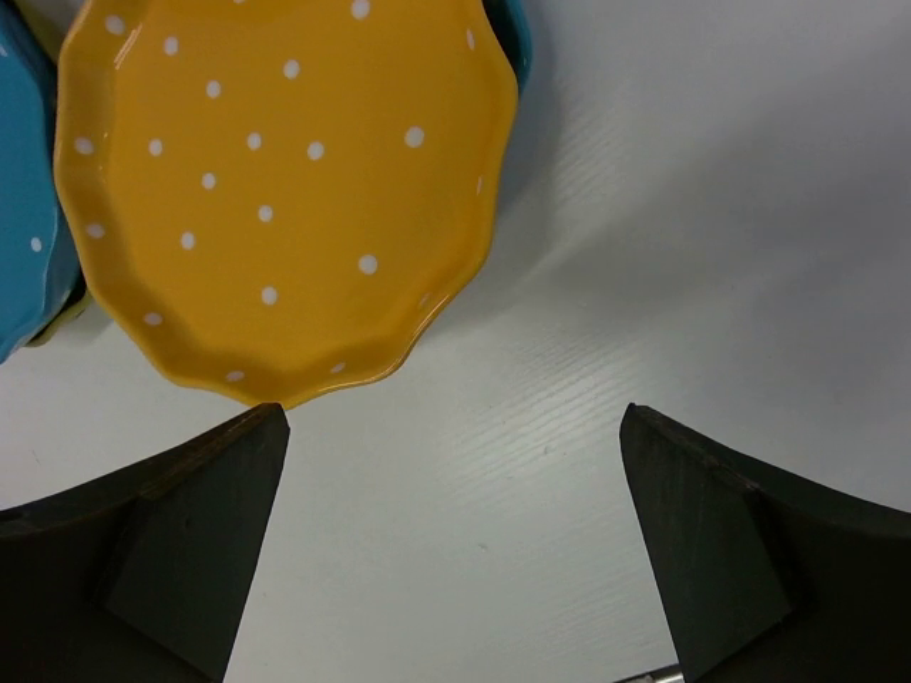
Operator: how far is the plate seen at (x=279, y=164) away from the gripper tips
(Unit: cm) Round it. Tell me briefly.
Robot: The separation between the fingertips and the plate seen at (x=279, y=164) measures 13 cm.
